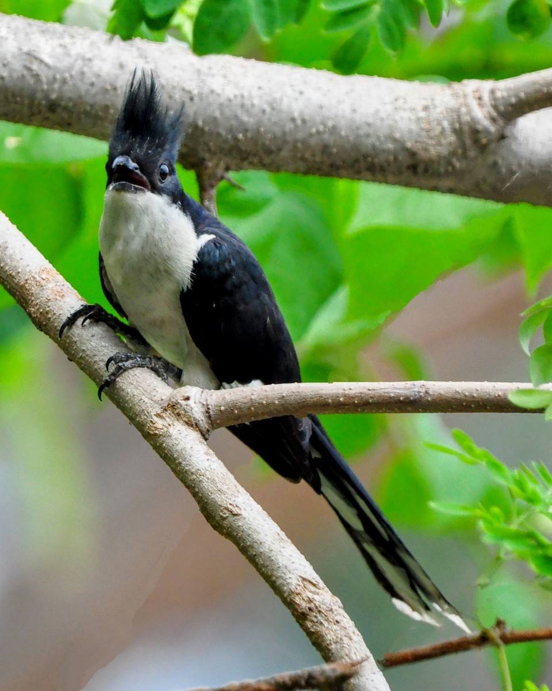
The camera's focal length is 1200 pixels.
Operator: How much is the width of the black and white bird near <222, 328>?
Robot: 9.5 centimetres
